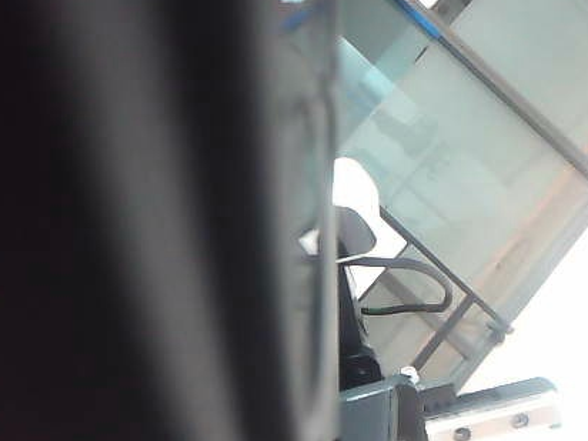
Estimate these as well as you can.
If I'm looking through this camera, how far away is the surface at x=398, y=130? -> about 2.98 m
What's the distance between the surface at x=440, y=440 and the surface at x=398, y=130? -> about 2.84 m
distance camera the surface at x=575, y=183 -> about 2.81 m
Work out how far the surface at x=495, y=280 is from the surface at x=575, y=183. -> about 0.56 m
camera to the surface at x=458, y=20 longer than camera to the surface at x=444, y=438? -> yes
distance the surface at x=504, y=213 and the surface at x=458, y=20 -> about 0.92 m
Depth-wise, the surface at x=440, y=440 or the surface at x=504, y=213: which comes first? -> the surface at x=440, y=440
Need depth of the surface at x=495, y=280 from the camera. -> about 2.84 m
